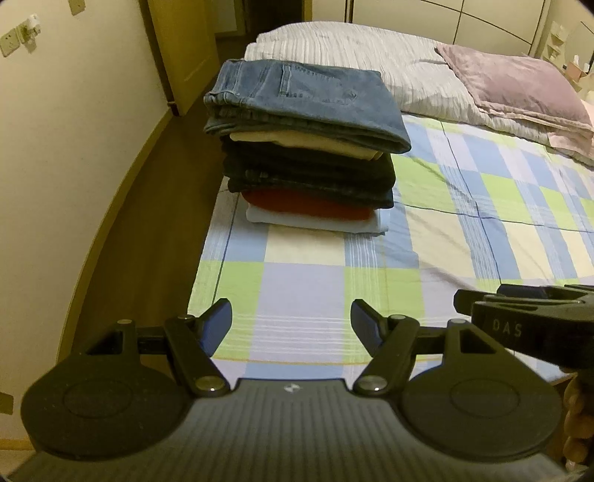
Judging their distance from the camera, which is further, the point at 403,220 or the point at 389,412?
the point at 403,220

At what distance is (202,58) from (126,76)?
2.502 feet

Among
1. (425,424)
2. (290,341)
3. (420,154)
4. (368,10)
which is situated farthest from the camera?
(368,10)

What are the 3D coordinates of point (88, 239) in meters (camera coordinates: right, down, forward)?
(-0.898, -0.027, 1.006)

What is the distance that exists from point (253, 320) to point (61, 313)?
38.51 inches

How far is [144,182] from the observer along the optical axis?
4.231ft

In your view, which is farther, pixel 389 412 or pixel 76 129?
pixel 76 129

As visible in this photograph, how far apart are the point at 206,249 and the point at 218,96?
0.819ft

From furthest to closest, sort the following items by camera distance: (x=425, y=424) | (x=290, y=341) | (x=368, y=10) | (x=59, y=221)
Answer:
1. (x=368, y=10)
2. (x=59, y=221)
3. (x=290, y=341)
4. (x=425, y=424)

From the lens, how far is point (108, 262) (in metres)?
1.053

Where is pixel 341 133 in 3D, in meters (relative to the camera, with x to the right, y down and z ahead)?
(0.067, -0.153, 0.359)

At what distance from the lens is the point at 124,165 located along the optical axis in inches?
48.18

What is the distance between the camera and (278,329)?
1.293ft

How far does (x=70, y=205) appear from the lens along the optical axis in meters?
0.870

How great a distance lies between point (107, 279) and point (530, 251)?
1433 millimetres

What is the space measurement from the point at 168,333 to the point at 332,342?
330mm

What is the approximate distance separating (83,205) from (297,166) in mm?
1043

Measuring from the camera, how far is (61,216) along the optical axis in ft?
2.683

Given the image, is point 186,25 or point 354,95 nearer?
point 354,95

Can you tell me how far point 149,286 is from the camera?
1007 millimetres

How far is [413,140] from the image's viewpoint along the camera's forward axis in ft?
2.039

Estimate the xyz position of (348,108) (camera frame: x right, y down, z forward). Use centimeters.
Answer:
(8.0, -19.8, 36.9)

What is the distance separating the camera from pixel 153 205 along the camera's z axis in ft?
3.977
